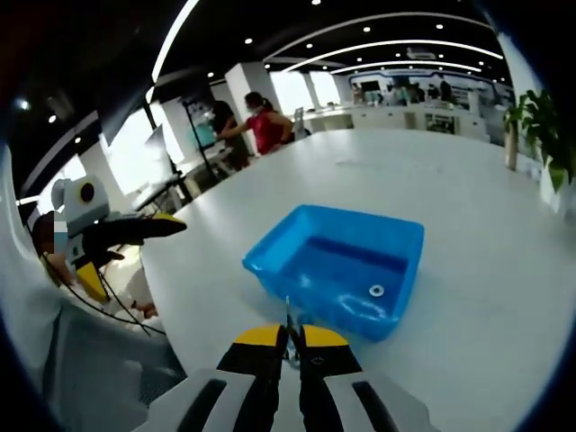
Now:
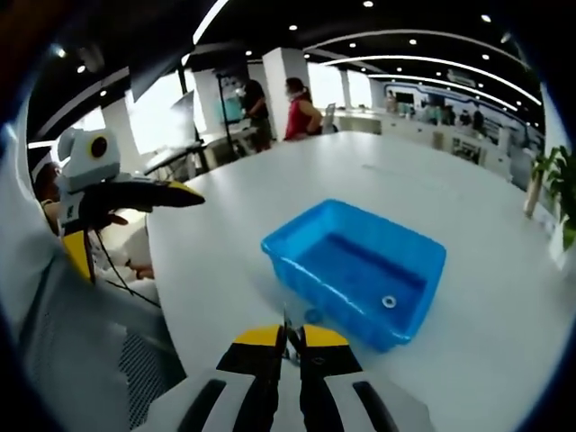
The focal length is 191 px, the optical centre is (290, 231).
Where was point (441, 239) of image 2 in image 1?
[420, 217]
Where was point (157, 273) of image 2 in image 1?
[158, 305]
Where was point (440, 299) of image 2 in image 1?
[432, 277]
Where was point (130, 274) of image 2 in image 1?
[139, 314]
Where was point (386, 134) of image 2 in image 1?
[358, 126]
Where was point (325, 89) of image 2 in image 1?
[291, 95]
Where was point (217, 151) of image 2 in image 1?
[198, 178]
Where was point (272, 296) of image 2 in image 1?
[264, 308]
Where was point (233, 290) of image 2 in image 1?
[228, 309]
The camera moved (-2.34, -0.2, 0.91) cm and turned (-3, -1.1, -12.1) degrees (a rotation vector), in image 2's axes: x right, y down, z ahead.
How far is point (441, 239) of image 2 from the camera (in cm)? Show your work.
Same point in image 1: (420, 217)
Lens distortion: too large to triangulate
Estimated depth ≈ 23.3 cm
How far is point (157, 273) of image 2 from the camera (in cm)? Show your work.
Same point in image 1: (158, 305)
Lens distortion: too large to triangulate
Estimated depth ≈ 25.4 cm
